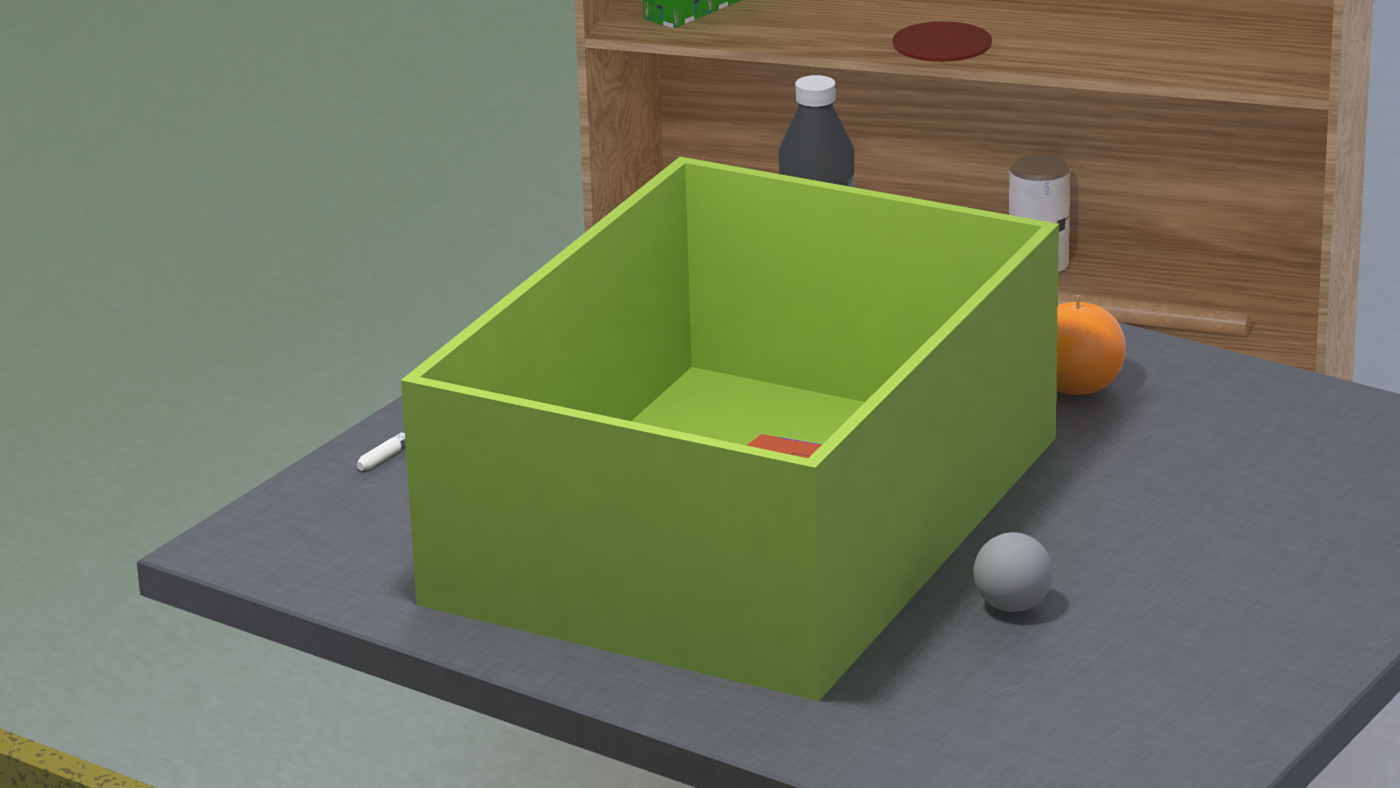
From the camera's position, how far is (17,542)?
14.678ft

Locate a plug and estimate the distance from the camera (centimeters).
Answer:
(381, 452), 281.6 centimeters

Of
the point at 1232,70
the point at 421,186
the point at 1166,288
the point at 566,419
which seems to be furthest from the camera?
the point at 421,186

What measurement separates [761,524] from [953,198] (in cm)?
192.9

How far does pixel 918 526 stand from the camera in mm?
2613

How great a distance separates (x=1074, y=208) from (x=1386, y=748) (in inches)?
28.13

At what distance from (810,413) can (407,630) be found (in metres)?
0.405

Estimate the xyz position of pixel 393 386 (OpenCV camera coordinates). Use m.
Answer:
(-0.377, -0.009, 4.803)

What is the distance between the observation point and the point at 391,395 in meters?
4.781

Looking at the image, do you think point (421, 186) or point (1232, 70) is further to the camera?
point (421, 186)

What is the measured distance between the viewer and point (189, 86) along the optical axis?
5.692 meters

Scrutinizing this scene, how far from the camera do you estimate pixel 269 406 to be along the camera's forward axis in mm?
4764

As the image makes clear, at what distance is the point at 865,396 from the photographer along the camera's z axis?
2.878 m

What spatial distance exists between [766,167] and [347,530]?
5.725ft

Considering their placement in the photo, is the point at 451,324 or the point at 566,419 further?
the point at 451,324

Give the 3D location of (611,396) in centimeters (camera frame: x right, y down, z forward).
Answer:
(-6.4, 0.2, 282.5)

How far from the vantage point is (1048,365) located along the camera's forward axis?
2785 millimetres

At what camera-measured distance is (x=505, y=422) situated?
2.534m
